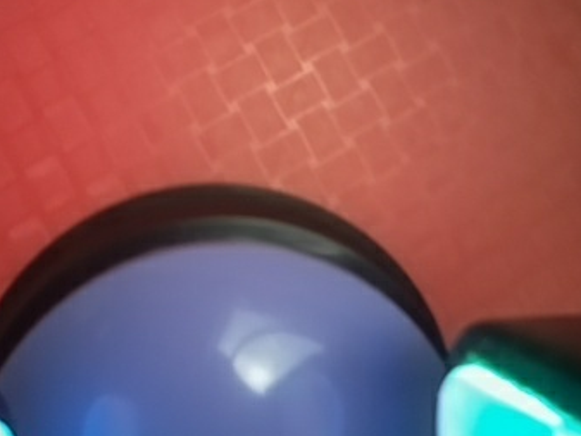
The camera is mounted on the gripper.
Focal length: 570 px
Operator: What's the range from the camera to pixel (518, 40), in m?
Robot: Depth: 0.116m.
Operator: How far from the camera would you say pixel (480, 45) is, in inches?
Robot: Close to 4.5in.
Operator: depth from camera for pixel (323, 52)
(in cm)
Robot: Estimated at 10.8cm.
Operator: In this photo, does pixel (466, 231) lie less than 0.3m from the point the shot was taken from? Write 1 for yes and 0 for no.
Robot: 1
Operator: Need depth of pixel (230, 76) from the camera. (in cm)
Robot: 10.5cm from the camera.
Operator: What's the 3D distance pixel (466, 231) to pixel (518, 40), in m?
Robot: I'd say 0.040m.
